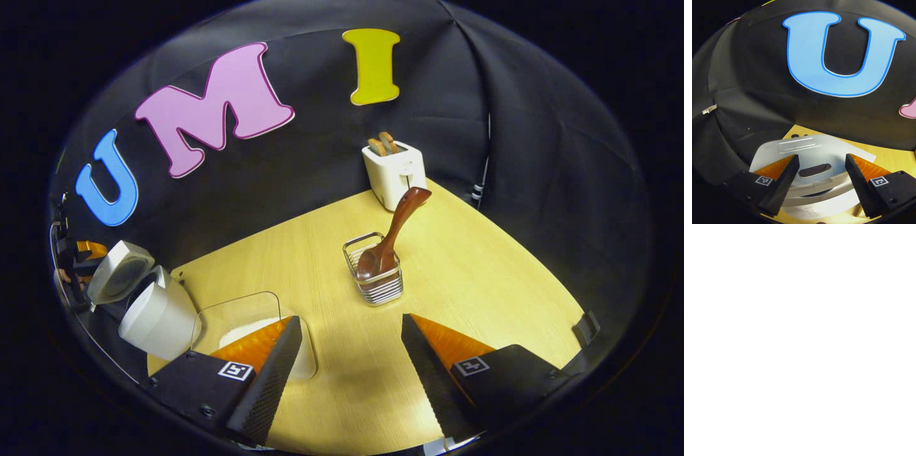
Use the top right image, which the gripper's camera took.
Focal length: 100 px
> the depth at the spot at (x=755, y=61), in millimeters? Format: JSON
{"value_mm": 321}
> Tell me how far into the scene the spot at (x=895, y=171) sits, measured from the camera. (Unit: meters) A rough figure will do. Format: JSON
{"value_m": 0.27}
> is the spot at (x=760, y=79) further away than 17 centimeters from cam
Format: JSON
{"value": true}
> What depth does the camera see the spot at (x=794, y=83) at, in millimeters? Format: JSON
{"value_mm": 333}
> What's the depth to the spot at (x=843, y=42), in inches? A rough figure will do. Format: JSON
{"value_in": 7}
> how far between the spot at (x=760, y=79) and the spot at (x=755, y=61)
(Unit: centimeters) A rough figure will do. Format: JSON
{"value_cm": 9}
